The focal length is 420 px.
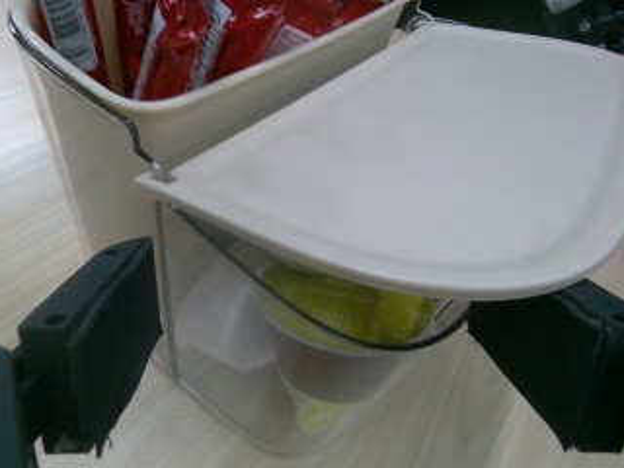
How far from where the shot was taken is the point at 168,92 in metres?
0.11

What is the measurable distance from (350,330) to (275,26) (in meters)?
0.09

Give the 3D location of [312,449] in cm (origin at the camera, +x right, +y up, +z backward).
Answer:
(0.0, -9.2, -18.0)

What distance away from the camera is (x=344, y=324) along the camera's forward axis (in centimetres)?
11.7

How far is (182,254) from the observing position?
0.12 meters

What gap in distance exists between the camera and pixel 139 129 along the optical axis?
0.09 metres

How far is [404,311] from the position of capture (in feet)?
0.40

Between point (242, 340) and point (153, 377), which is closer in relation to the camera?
point (242, 340)

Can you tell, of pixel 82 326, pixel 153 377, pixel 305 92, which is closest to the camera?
pixel 82 326

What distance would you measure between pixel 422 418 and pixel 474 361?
1.89 inches

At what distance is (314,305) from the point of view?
0.12 metres

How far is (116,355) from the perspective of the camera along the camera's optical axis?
7.4 centimetres

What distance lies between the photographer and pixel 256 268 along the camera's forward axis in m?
0.13

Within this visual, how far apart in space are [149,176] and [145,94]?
1.14 inches

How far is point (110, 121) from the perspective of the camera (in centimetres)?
9.2

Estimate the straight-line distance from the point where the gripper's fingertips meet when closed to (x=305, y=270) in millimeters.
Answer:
18

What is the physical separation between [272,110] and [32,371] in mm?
86

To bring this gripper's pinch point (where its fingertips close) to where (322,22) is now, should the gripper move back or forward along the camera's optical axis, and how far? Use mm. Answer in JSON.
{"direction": "forward", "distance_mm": 31}

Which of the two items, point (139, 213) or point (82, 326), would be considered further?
point (139, 213)

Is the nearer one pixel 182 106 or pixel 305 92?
pixel 182 106

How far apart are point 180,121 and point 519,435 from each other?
0.21 meters

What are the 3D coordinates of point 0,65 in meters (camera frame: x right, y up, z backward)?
(-0.243, 0.132, -0.307)

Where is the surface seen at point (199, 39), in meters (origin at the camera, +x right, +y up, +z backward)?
(-0.027, 0.047, -0.100)

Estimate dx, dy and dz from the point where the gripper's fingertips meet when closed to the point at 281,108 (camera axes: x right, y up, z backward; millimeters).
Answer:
(-8, 44, -8)

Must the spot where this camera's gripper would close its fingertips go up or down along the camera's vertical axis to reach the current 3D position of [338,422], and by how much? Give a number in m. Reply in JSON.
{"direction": "down", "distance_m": 0.074}

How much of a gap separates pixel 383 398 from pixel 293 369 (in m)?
0.10

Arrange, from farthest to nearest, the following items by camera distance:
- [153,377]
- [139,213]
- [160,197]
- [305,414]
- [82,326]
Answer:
[153,377] > [305,414] > [139,213] > [160,197] > [82,326]
